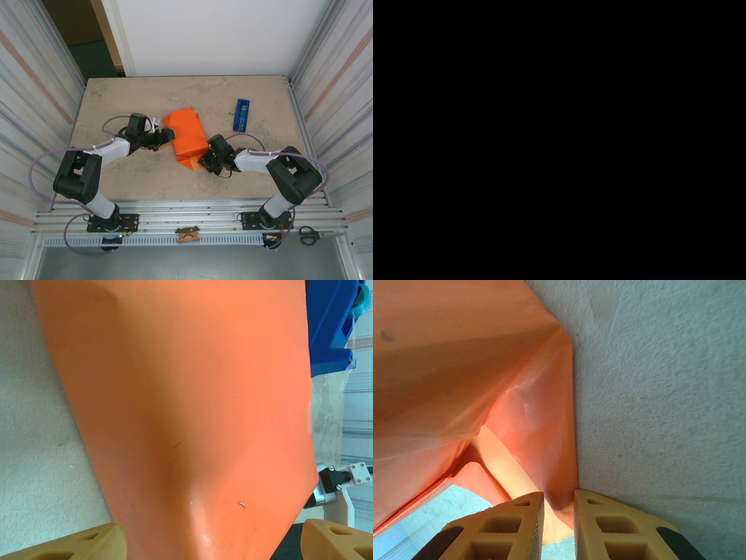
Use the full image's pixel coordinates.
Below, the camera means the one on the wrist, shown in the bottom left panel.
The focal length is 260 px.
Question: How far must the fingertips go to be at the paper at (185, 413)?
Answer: 44 millimetres.

